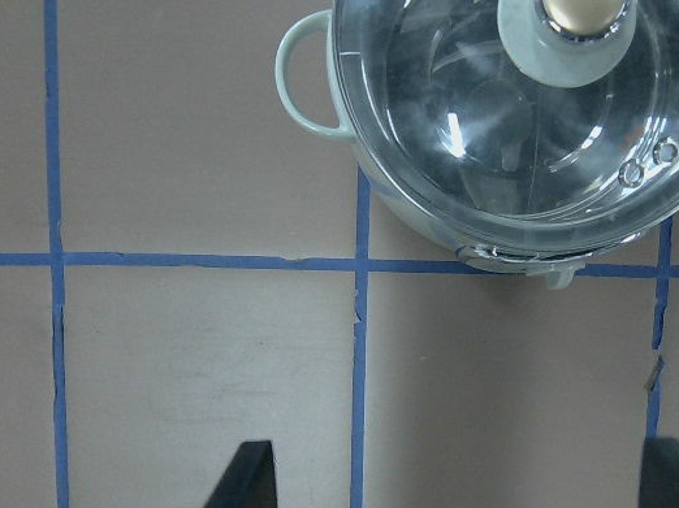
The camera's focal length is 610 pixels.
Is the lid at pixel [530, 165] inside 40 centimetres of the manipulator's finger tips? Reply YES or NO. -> YES
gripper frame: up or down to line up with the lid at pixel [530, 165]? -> up
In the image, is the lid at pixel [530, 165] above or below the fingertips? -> above
